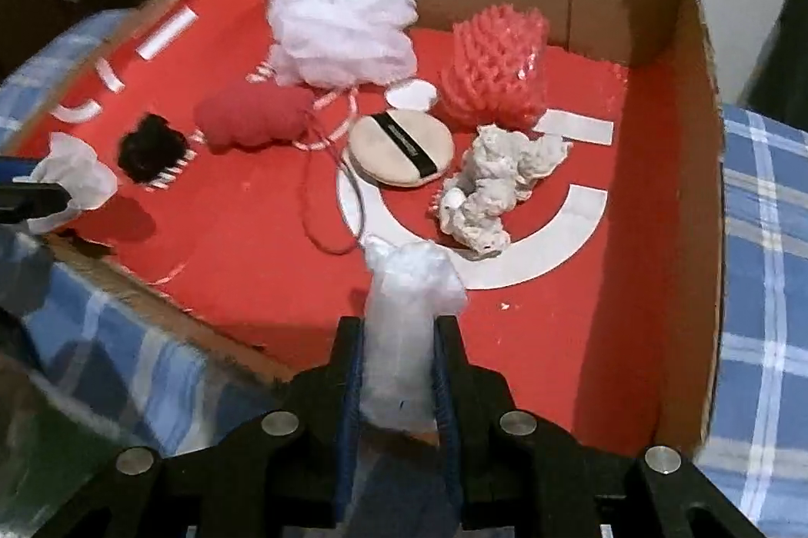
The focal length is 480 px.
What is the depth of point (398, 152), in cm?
23.3
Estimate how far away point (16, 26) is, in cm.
91.4
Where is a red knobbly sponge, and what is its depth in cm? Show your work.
Pixel: (494, 79)
Endpoints: (447, 67), (542, 68)
Size in the image = sqrt((542 - 447)**2 + (68 - 67)**2) = 95 px
Actual size ~ 4.8 cm
Depth = focal length * actual size / size in the image = 480 * 4.8 / 95 = 24.3 cm
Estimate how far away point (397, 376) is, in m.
0.106
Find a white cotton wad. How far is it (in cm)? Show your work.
Pixel: (417, 287)
Endpoints: (412, 433), (415, 243)
Size in the image = sqrt((415 - 412)**2 + (433 - 243)**2) = 190 px
Actual size ~ 4.7 cm
Depth = focal length * actual size / size in the image = 480 * 4.7 / 190 = 11.9 cm
